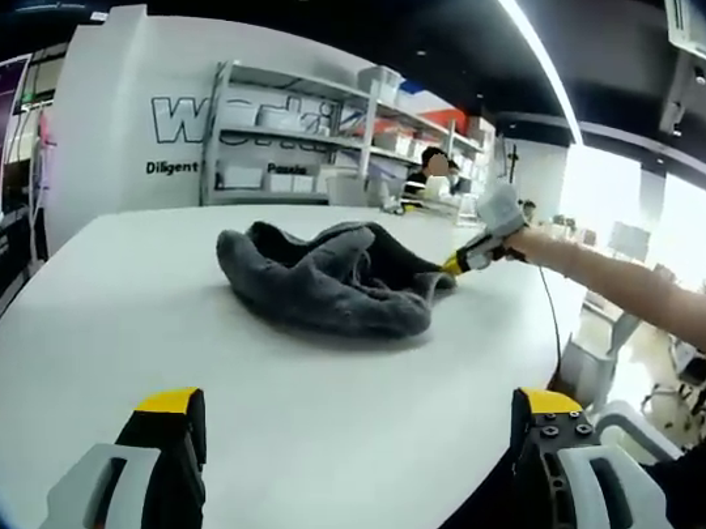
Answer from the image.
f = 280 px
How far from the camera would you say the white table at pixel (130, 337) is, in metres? About 0.212 metres from the camera.
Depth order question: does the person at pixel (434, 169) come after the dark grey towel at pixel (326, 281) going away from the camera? Yes
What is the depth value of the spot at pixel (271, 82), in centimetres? It's about 225.6 centimetres away.
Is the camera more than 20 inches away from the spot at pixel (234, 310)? No
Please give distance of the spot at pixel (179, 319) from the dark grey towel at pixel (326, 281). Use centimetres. About 17.6 centimetres.
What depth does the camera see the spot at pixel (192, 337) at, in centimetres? Looks like 24.2 centimetres.
